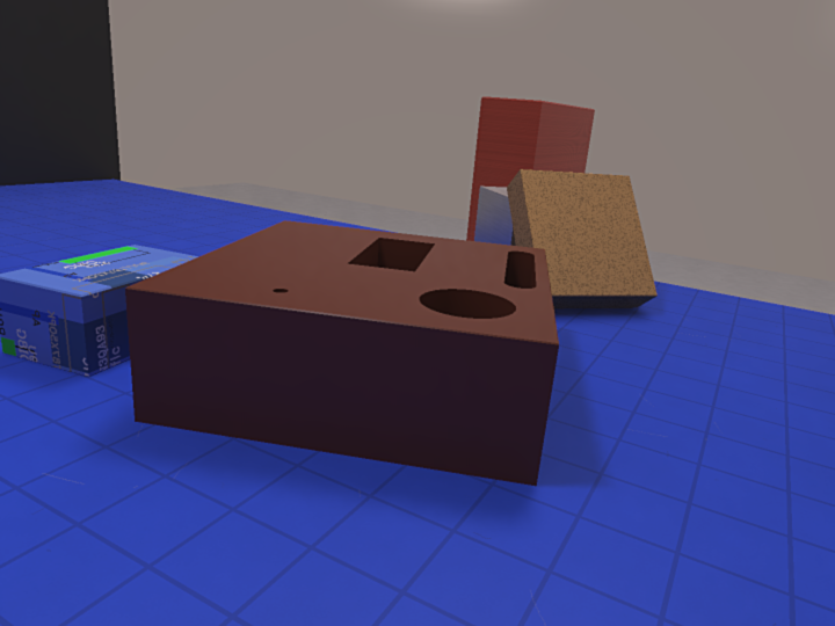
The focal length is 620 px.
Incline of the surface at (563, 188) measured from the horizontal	52 degrees
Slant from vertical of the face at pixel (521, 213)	1 degree
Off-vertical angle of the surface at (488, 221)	0 degrees
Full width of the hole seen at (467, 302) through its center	4.1 centimeters
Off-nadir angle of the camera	72 degrees
